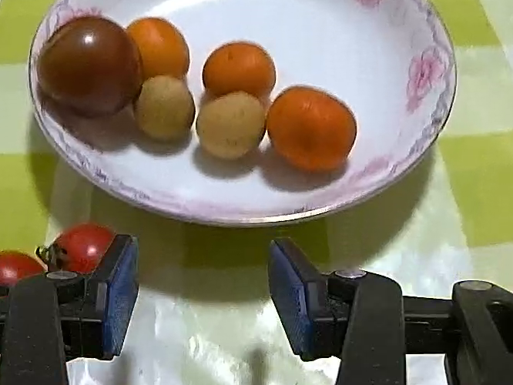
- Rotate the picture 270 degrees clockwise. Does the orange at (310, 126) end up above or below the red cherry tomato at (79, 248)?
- above
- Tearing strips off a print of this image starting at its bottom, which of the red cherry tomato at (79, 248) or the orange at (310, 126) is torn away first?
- the red cherry tomato
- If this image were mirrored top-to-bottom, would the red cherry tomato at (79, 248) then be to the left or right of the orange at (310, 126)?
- left
